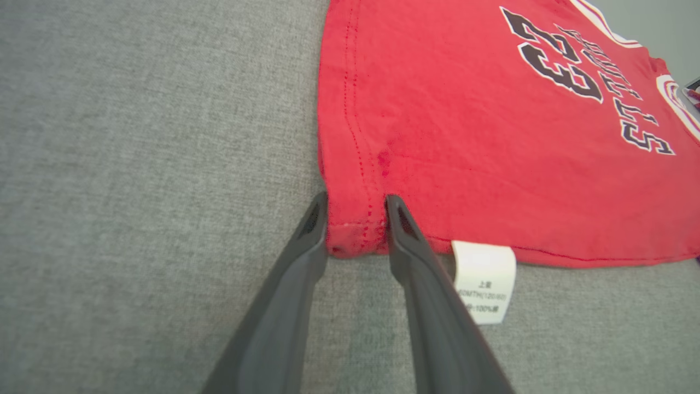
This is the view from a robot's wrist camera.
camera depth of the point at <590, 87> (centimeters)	19.9
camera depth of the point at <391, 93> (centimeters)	12.8
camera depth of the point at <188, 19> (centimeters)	11.3
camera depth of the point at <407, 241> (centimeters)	7.9
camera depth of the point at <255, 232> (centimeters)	8.9
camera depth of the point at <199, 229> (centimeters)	8.5
